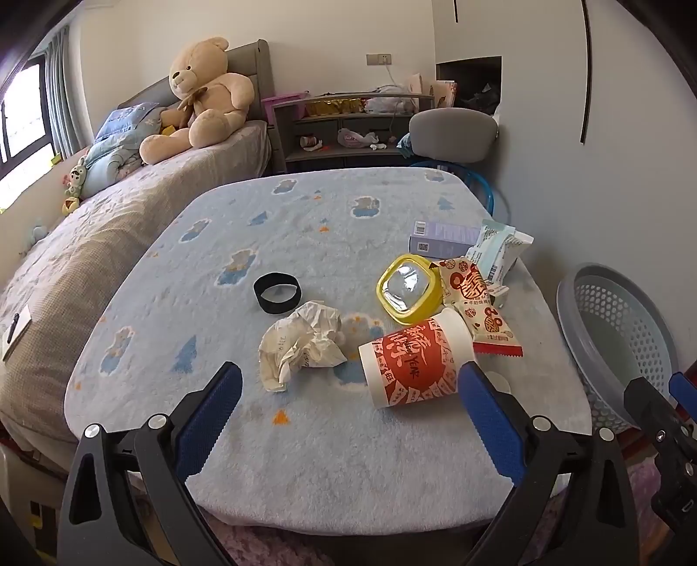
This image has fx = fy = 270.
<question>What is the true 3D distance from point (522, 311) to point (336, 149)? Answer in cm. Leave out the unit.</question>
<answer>133.2</answer>
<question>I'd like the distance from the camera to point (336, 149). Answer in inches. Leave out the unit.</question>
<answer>50.7</answer>
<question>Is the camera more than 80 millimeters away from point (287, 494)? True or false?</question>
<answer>True</answer>
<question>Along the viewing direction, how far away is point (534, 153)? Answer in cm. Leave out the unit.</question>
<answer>61.7</answer>
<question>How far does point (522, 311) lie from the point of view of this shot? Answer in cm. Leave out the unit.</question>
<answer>27.3</answer>
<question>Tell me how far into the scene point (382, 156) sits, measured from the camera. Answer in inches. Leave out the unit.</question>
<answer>50.1</answer>
